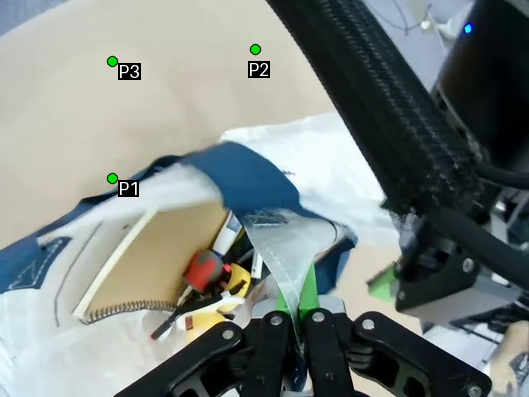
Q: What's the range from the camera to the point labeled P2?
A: 40.8 cm
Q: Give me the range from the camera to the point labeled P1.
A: 33.9 cm
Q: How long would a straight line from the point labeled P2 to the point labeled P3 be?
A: 20.8 cm
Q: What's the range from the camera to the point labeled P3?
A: 34.5 cm
